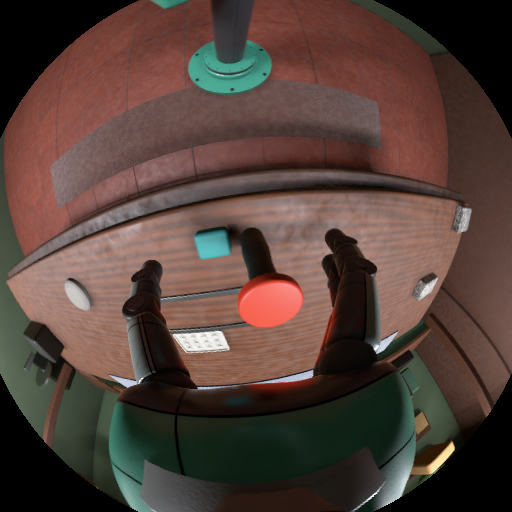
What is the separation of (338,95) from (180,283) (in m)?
1.517

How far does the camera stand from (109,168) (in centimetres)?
78.4

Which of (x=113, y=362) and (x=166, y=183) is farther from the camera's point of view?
(x=166, y=183)

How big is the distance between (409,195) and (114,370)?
1.524 meters

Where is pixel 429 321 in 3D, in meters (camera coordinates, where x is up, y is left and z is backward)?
(-0.560, -1.484, -0.822)

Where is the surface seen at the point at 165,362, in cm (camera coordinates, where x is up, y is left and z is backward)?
(-3.7, 3.2, -4.5)

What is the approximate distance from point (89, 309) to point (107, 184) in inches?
40.72

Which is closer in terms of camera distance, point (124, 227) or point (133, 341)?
point (133, 341)

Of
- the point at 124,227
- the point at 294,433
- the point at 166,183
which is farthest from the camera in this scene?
the point at 166,183

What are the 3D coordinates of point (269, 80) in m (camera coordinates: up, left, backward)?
(1.146, -0.088, -0.679)

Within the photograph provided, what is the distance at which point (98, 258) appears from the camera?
0.280m

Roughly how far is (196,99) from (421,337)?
10.902 feet

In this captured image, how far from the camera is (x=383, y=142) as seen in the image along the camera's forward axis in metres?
0.942

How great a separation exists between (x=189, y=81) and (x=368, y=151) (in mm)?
1429

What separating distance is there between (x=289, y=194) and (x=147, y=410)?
0.312m

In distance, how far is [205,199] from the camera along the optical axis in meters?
0.305

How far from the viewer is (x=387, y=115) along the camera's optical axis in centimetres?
80.3

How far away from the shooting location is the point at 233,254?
327 mm

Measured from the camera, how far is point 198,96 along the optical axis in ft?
2.254

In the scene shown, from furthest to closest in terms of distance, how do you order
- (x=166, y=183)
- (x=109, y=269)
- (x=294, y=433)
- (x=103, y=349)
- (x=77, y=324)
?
1. (x=166, y=183)
2. (x=103, y=349)
3. (x=77, y=324)
4. (x=109, y=269)
5. (x=294, y=433)

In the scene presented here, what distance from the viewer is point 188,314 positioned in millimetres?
391

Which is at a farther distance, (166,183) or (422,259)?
(166,183)

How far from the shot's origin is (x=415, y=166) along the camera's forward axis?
1.052 metres
